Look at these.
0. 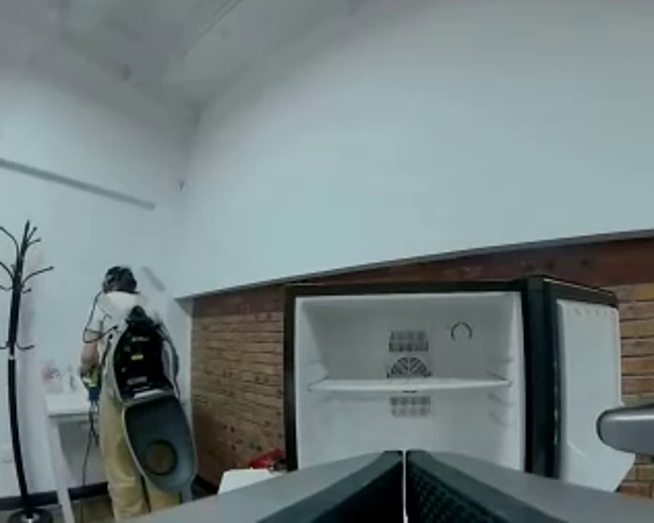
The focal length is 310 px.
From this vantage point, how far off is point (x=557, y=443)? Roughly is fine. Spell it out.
Three hundred twenty-six millimetres

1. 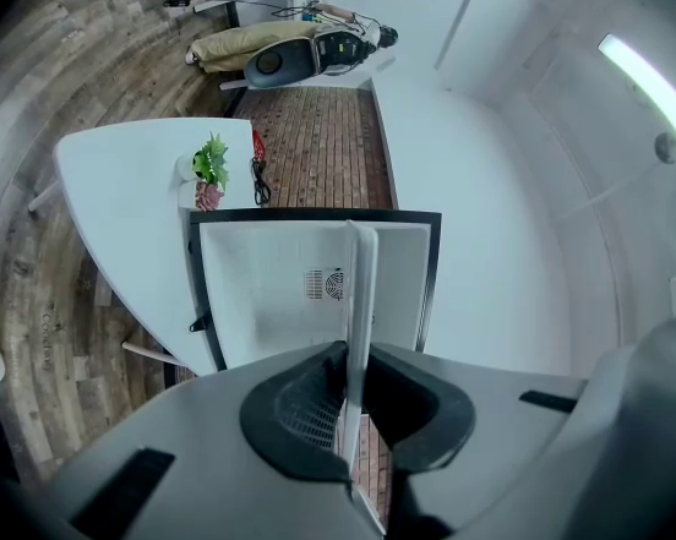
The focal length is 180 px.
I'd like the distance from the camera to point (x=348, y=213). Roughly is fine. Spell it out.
Two hundred eighty-nine millimetres

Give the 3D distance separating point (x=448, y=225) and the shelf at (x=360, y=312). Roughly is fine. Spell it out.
One thousand one hundred sixty-two millimetres

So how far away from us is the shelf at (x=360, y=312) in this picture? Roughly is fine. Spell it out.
Eighty-seven millimetres

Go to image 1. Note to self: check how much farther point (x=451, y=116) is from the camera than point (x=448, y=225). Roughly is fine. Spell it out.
Two hundred forty millimetres

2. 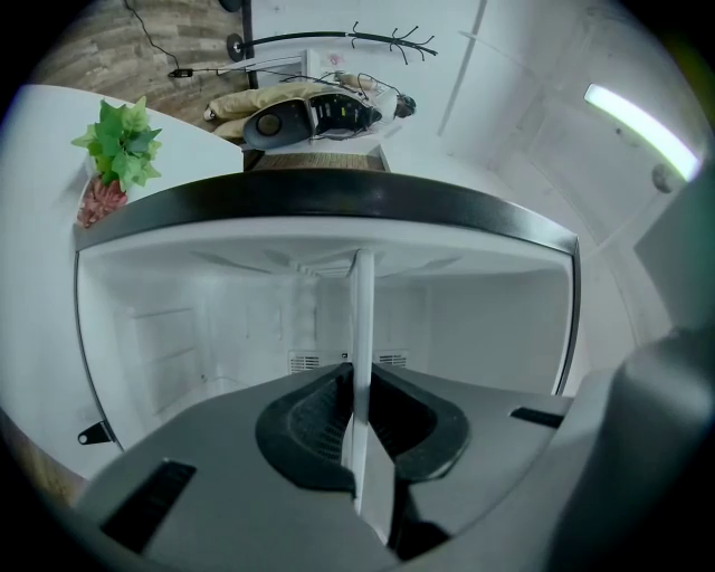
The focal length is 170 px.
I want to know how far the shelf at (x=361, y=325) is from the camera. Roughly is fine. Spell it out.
Eighty-eight millimetres

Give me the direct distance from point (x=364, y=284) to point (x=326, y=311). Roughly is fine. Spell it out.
One hundred eighty-three millimetres

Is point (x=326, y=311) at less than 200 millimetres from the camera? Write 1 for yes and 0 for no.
0

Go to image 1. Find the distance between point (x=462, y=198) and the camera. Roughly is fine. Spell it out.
One thousand forty-four millimetres

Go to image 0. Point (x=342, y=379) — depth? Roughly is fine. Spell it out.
Six hundred sixty-five millimetres

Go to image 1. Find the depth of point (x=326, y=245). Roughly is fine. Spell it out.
Five hundred seven millimetres

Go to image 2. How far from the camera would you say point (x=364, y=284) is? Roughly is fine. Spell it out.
Eighty-seven millimetres

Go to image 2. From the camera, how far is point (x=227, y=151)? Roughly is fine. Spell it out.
Two hundred seventy-seven millimetres

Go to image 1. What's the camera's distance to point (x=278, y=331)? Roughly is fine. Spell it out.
Five hundred sixty-eight millimetres

